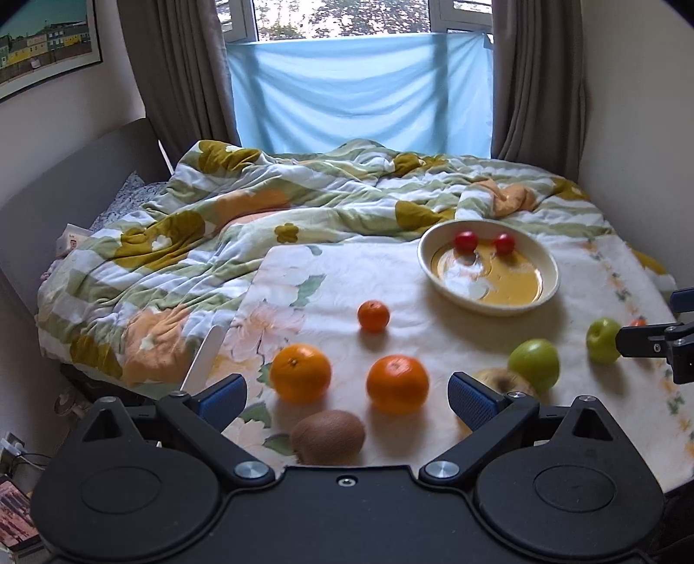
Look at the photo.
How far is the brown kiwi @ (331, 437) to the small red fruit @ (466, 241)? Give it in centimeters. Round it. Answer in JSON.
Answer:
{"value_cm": 33}
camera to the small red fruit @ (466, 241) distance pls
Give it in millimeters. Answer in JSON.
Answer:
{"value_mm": 438}
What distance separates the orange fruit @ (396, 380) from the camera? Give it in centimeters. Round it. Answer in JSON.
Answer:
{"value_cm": 27}
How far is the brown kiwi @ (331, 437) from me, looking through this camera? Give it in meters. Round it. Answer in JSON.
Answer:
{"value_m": 0.24}
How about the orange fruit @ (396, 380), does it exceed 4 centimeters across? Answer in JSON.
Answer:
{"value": true}
